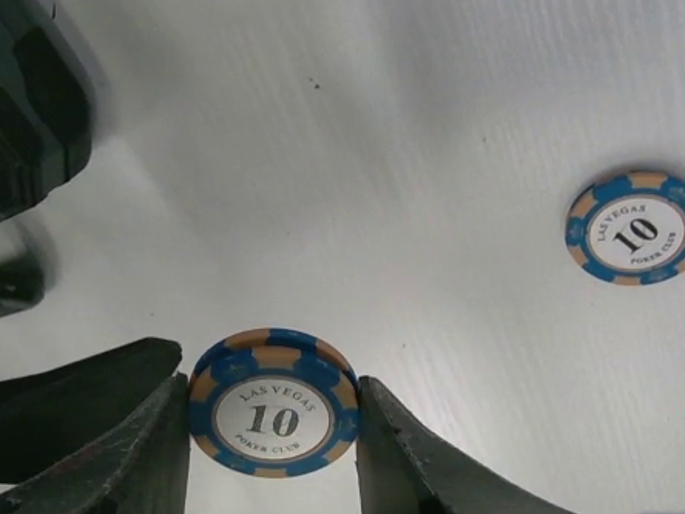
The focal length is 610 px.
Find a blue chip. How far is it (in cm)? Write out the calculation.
Pixel: (273, 408)
Edges: (190, 412), (358, 412)
Size in the image = 358 - 190 = 168 px
True size: about 3.8 cm
Depth = focal length * true size / size in the image = 610 * 3.8 / 168 = 13.8 cm
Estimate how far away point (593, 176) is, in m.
0.18
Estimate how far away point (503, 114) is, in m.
0.18
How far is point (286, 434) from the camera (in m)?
0.14
